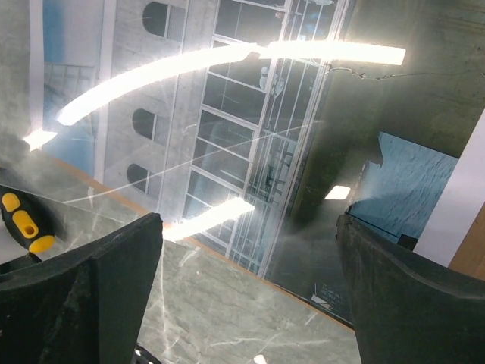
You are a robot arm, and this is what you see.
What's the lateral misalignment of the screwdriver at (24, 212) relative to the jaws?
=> Left by 20.3cm.
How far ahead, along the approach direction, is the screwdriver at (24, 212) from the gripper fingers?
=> Approximately 8.0cm.
